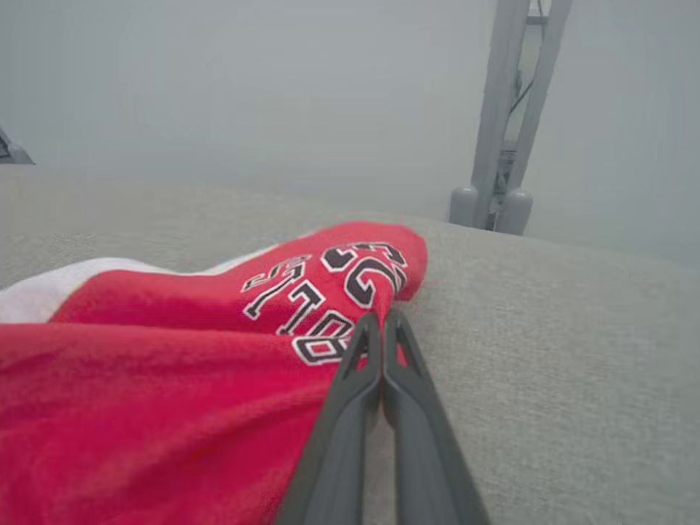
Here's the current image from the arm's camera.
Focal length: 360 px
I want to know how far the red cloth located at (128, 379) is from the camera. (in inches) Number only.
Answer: 5.8
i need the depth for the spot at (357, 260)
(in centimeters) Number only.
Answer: 16.8
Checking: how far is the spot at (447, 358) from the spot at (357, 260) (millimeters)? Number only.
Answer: 69
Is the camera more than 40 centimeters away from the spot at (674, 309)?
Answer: nope
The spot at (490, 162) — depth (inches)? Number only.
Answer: 18.9
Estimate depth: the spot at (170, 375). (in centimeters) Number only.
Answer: 15.0
